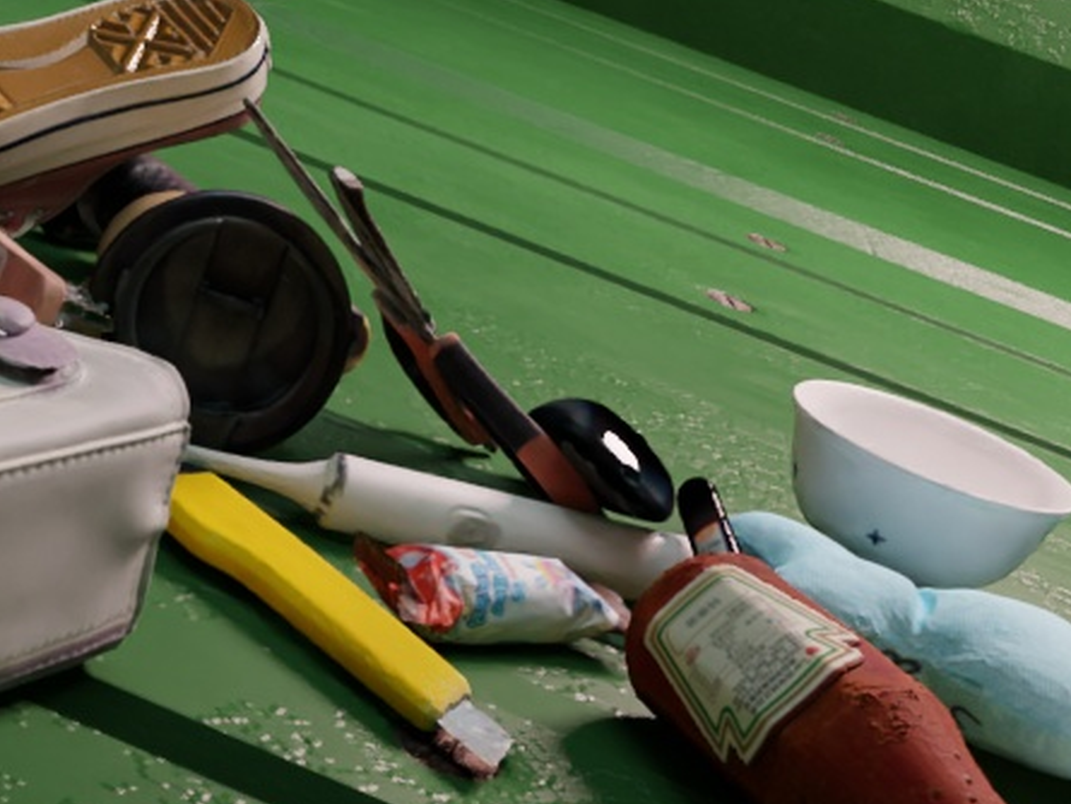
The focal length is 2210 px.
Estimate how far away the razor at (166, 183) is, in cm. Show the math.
Edges: (50, 217), (367, 350)
Physical size across the view ≈ 14.5 cm
Size in pixels = √((367 − 50)² + (350 − 217)²) = 344 px
Distance from the camera = focal length × physical size / size in pixels = 2210 × 14.5 / 344 = 93.2 cm
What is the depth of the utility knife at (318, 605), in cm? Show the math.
Edges: (174, 490), (507, 755)
Physical size across the view ≈ 12.6 cm
Size in pixels = √((507 − 174)² + (755 − 490)²) = 426 px
Distance from the camera = focal length × physical size / size in pixels = 2210 × 12.6 / 426 = 65.4 cm
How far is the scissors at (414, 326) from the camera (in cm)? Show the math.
Edges: (245, 103), (557, 503)
Physical size across the view ≈ 17.8 cm
Size in pixels = √((557 − 245)² + (503 − 103)²) = 507 px
Distance from the camera = focal length × physical size / size in pixels = 2210 × 17.8 / 507 = 77.6 cm
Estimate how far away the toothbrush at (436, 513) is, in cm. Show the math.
Edges: (186, 456), (667, 568)
Physical size across the view ≈ 16.6 cm
Size in pixels = √((667 − 186)² + (568 − 456)²) = 494 px
Distance from the camera = focal length × physical size / size in pixels = 2210 × 16.6 / 494 = 74.3 cm
